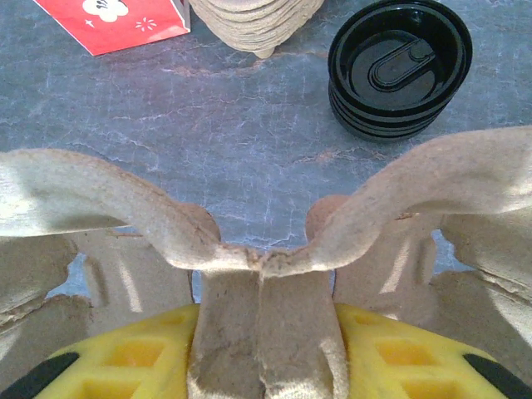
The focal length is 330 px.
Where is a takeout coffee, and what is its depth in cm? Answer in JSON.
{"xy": [399, 62], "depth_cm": 22.9}
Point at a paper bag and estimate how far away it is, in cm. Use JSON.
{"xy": [116, 21], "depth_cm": 29.2}
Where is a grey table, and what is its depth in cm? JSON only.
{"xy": [208, 125], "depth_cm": 30.3}
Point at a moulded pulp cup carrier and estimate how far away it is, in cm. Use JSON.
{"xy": [107, 199], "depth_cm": 6.0}
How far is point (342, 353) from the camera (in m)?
0.07
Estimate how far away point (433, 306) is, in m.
0.11
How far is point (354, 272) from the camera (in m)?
0.09
